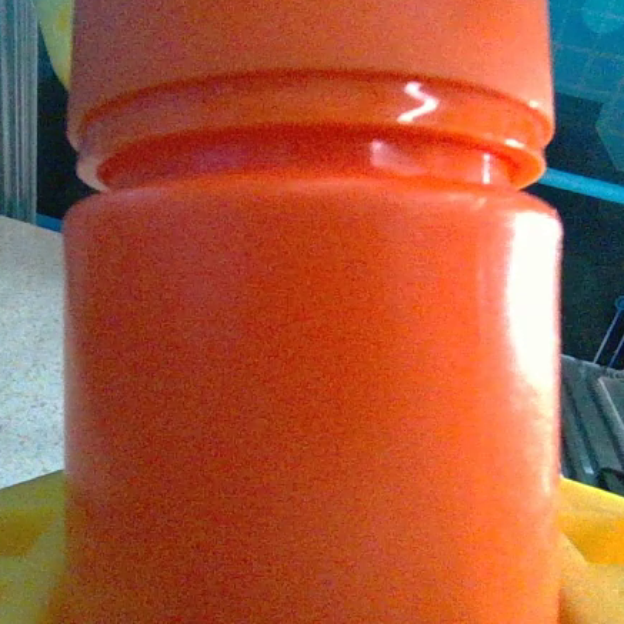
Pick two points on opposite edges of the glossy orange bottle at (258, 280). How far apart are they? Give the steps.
Actual size ≈ 5.0 cm
Opposite edges: (66, 279), (558, 283)
Size in pixels = √((558 - 66)² + (283 - 279)²) = 492 px
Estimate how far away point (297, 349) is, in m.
0.047
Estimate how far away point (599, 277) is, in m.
0.636
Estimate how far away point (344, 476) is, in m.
0.047
